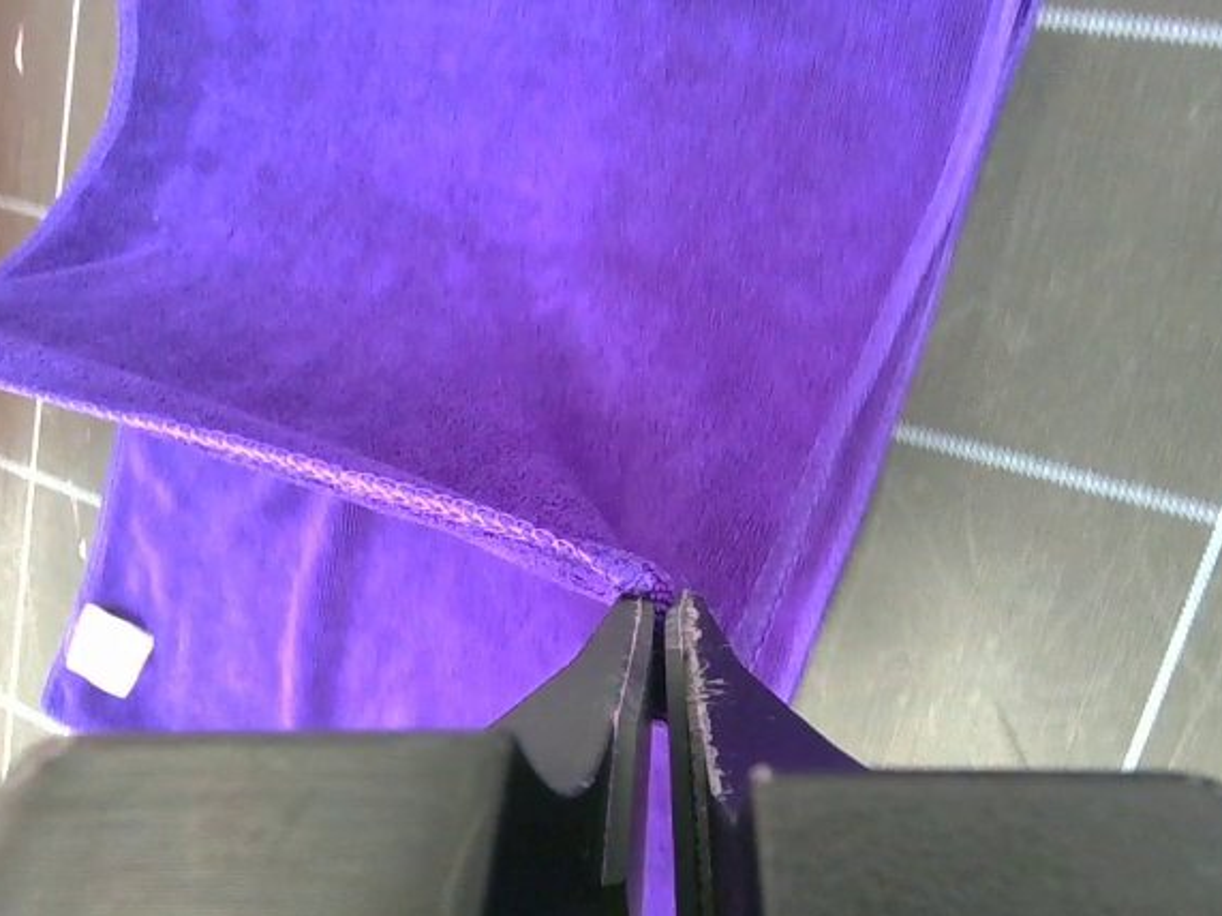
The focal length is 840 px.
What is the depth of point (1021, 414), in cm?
21.7
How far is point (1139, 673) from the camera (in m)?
0.214
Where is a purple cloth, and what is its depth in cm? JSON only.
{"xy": [555, 283], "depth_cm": 22.5}
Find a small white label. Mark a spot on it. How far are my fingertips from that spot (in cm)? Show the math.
Where the fingertips would meet: pixel (659, 614), depth ≈ 14.9 cm
Small white label: pixel (108, 651), depth ≈ 33.4 cm
Ahead = object depth − fingertip depth = 33.4 − 14.9 = 18.5 cm
Right of the fingertips ≈ -22.6 cm
Down from the fingertips ≈ 3.8 cm
Total distance = √(ahead² + right² + down²) = √(18.5² + (-22.6)² + 3.8²) = 29.5 cm
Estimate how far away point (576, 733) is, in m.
0.083
